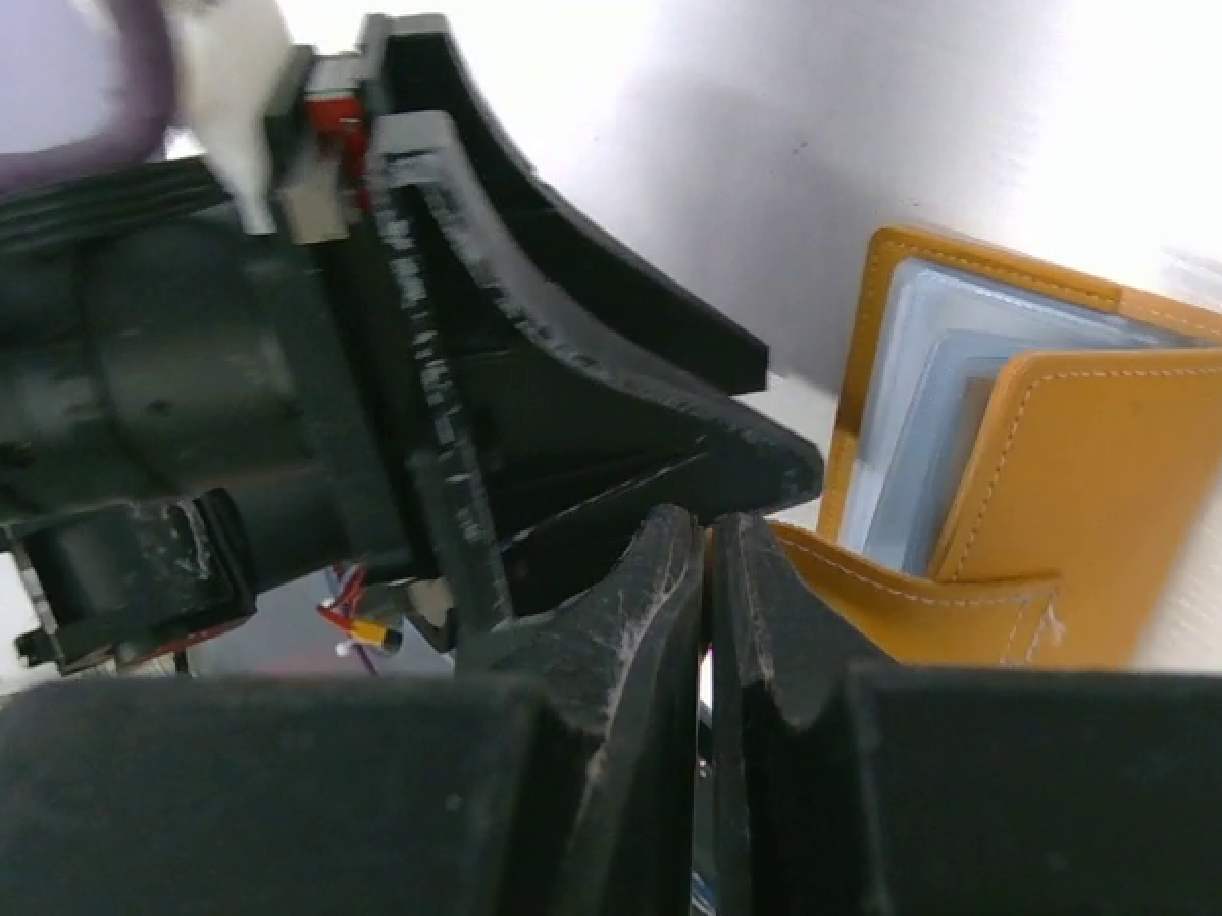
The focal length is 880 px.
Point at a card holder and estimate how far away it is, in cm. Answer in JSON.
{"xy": [1045, 486], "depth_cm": 15.6}
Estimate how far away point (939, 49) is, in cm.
19.3
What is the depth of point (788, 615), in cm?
9.6
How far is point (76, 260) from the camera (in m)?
0.151
